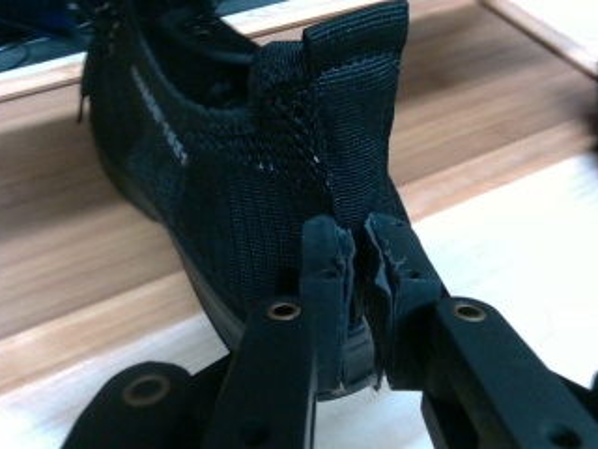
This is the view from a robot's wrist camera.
- Compared with pixel (27, 371), is pixel (101, 240) farther from the camera?
= Yes
- Compared with pixel (12, 395), is pixel (512, 266) farther from the camera?
= Yes
- Give the 3D distance separating pixel (512, 266) and pixel (524, 268). In centimetres, please. Number only.
= 0.6
- Camera-to-pixel (165, 275) range (centimetres)? Number only.
= 20.0
- Check whether the distance from the camera to pixel (150, 249) is below 30 cm.
= Yes
- Using depth, how far is pixel (27, 371) from pixel (165, 275) (centimetres)? Number only.
= 6.7
- What is the true 3D distance from pixel (150, 249) to pixel (12, 395) (centimetres)? Number only.
= 8.3
